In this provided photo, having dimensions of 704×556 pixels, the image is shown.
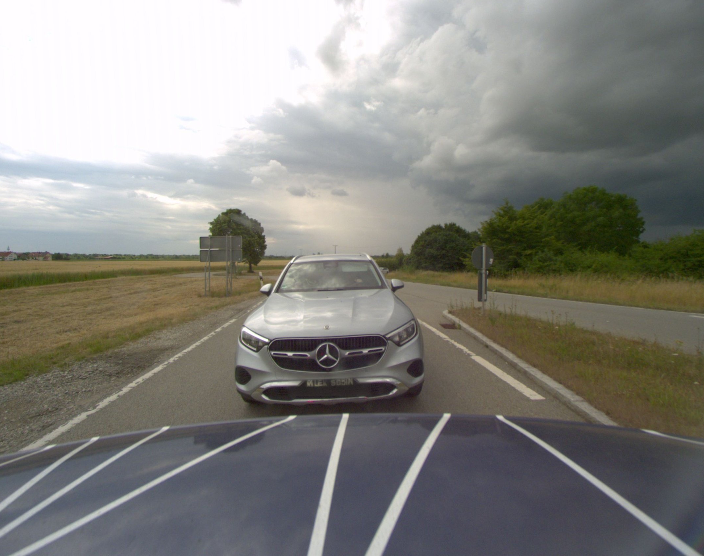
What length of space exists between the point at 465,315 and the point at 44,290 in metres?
24.0

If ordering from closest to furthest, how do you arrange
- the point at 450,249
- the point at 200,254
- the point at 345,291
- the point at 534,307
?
the point at 345,291
the point at 534,307
the point at 200,254
the point at 450,249

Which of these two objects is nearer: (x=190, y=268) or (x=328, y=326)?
(x=328, y=326)

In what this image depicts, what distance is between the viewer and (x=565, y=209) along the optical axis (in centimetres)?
2660

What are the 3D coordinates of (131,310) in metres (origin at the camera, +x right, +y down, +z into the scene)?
(-8.60, 1.26, 11.58)

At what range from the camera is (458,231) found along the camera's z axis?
49625 mm

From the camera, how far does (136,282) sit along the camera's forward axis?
23407mm

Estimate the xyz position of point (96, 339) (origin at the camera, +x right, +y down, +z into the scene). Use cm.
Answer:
(-582, 139, 677)

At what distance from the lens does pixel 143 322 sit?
347 inches

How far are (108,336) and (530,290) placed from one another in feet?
59.0

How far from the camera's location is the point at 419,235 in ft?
176

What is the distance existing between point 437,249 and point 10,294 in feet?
130

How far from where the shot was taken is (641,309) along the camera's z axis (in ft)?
34.2

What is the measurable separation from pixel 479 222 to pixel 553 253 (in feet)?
18.9

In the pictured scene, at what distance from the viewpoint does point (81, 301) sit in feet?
43.2

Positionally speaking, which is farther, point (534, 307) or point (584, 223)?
point (584, 223)

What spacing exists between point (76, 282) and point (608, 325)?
32.3 m

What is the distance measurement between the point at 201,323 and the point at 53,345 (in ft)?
9.77

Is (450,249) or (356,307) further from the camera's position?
(450,249)

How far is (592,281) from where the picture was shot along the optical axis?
17.6 meters

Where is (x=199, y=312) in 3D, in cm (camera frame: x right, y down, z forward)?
(-528, 116, 1033)

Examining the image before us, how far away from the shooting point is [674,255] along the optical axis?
18428 millimetres

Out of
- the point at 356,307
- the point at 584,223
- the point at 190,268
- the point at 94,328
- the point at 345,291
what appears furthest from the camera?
the point at 190,268
